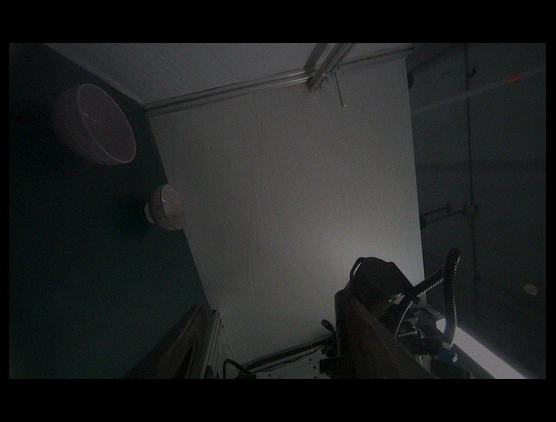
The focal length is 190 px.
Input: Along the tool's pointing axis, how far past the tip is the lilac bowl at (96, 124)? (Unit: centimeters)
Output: 27.8cm.
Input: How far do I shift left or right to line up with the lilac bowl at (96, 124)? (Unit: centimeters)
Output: 30.0cm left.
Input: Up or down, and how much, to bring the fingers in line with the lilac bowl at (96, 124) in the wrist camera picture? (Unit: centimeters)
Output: 5.9cm up.
